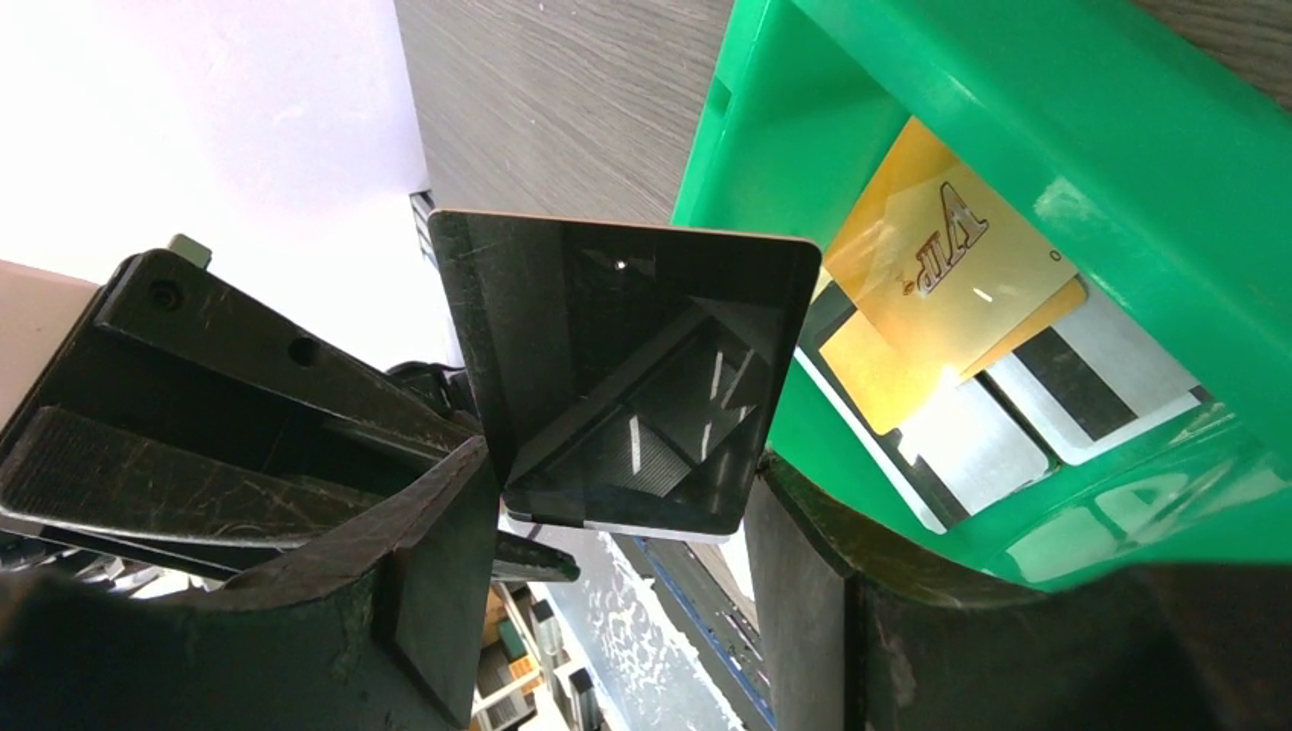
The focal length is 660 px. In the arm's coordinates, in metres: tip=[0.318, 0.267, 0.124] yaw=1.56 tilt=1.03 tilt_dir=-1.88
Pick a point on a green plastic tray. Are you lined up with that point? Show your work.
Green plastic tray: pixel (1132, 148)
Where the gripper would land if it went straight down: (896, 337)
Gap right in the picture ≈ 0.056 m
Gap up in the picture ≈ 0.076 m
Picture right, in the arm's axes = (cos(yaw), sin(yaw)) = (cos(1.56), sin(1.56)) = (0.011, 1.000)
Picture up, in the arm's axes = (-sin(yaw), cos(yaw)) = (-1.000, 0.011)
Move = gap right × picture right + gap up × picture up = 0.056 × (0.011, 1.000) + 0.076 × (-1.000, 0.011) = (-0.075, 0.057) m
Target = tip + move = (0.318, 0.267) + (-0.075, 0.057) = (0.243, 0.324) m
Distance to move = √((-0.075)² + 0.057²) = 0.094 m
Lined up (within 0.02 m)? 0.094 ≥ 0.02, so no
